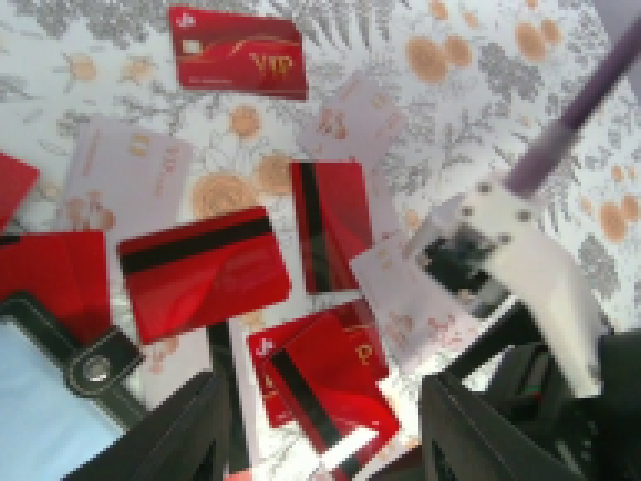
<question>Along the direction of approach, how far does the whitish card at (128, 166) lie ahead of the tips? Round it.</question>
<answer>0.16 m.</answer>
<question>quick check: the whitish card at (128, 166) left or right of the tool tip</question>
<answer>Left.</answer>
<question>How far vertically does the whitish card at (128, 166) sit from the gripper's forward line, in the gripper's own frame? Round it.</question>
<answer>Up by 0.01 m.</answer>
